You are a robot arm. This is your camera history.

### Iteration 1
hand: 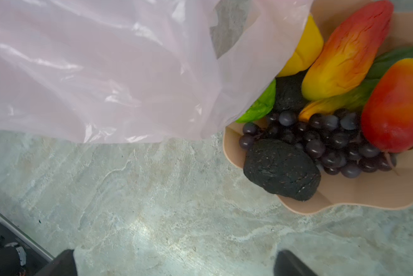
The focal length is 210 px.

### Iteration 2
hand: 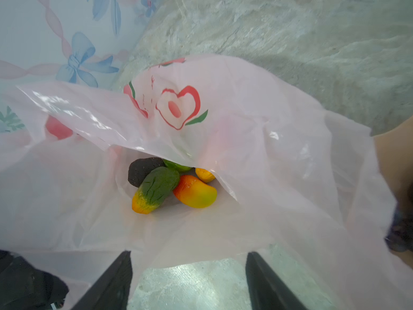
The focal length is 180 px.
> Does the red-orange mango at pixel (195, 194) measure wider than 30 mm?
yes
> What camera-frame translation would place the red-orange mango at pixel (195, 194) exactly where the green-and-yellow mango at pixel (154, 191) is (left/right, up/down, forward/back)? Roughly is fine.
61 mm left, then 8 mm up, then 12 mm back
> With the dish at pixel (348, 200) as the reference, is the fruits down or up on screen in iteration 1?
up
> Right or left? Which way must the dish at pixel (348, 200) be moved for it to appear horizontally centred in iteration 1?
left
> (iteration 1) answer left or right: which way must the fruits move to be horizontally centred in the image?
left
